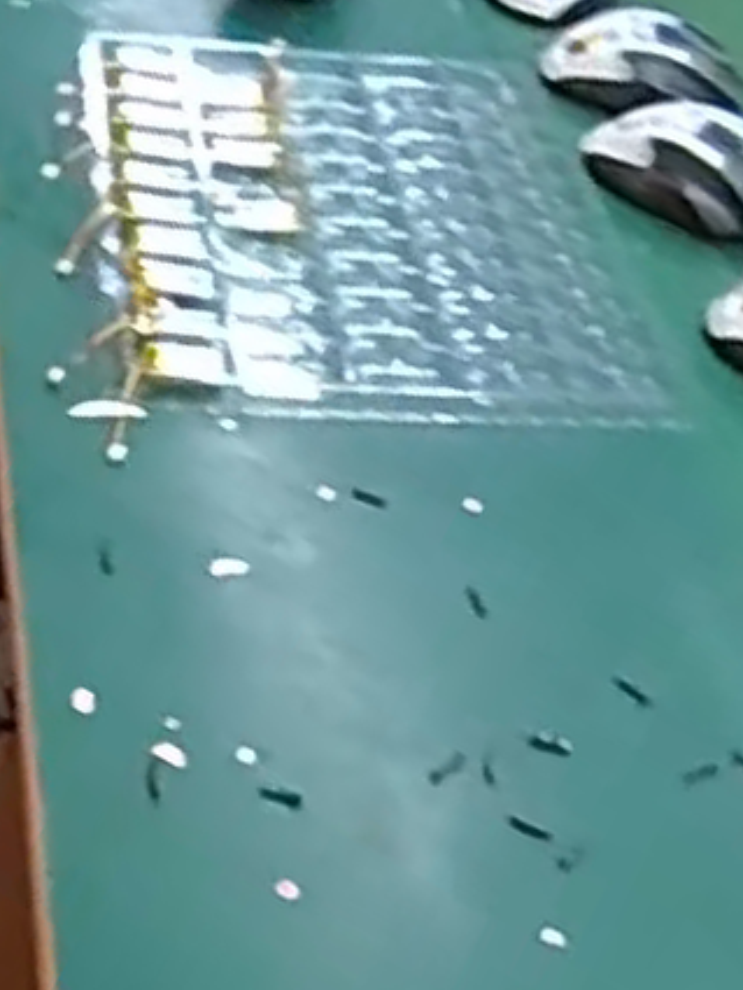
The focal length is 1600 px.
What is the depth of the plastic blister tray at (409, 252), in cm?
77.3
